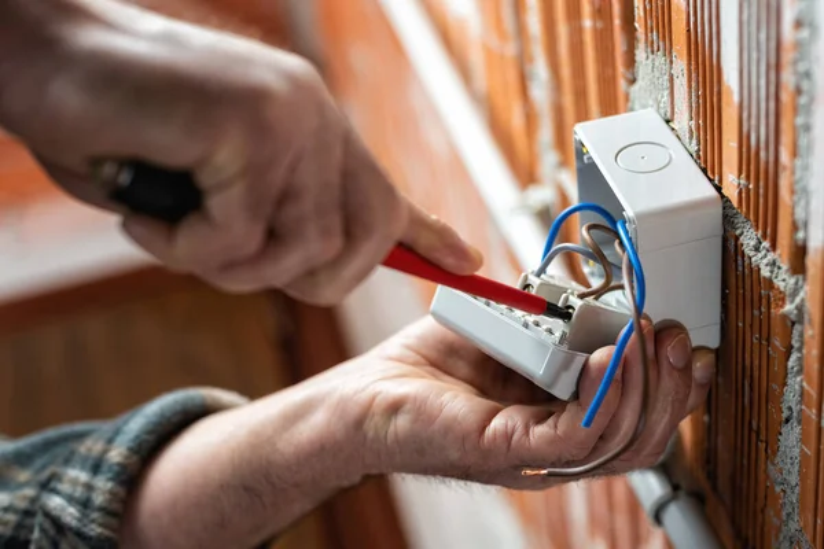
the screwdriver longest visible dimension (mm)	191
